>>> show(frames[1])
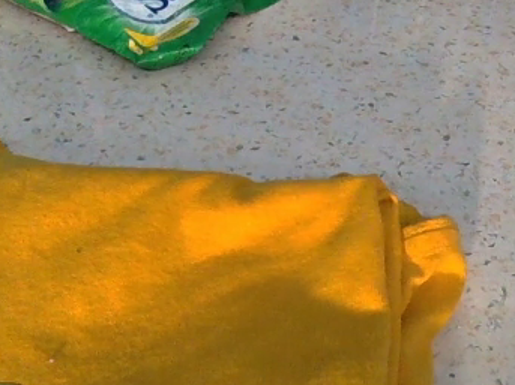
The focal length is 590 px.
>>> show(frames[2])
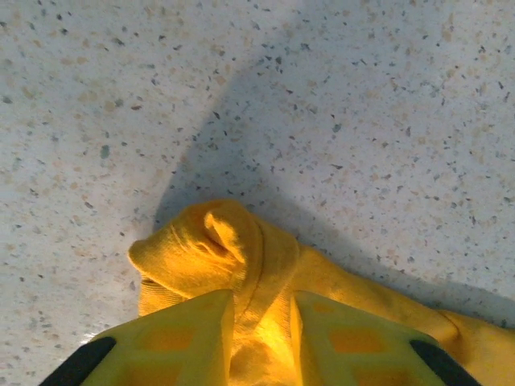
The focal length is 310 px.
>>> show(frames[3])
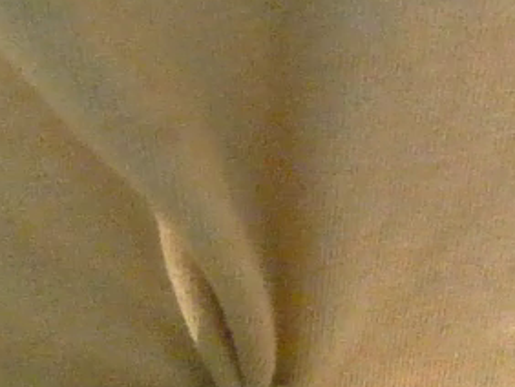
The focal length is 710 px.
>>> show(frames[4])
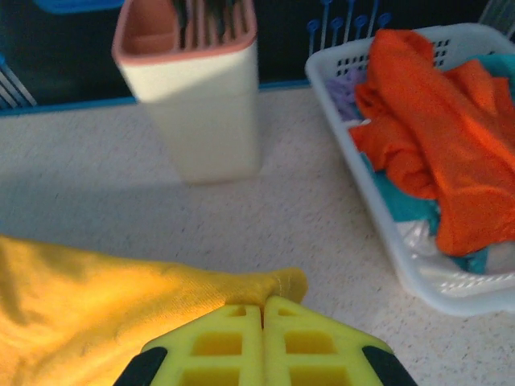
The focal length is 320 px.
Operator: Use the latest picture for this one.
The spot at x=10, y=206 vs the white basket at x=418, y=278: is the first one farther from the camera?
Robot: Yep
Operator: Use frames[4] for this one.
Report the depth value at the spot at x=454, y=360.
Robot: ~308mm
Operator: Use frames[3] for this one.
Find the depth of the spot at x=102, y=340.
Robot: ~86mm
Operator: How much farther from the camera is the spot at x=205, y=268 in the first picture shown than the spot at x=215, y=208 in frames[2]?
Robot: 66mm
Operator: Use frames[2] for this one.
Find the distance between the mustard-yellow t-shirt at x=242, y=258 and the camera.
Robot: ~102mm
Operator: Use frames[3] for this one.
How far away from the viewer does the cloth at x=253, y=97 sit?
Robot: ~80mm
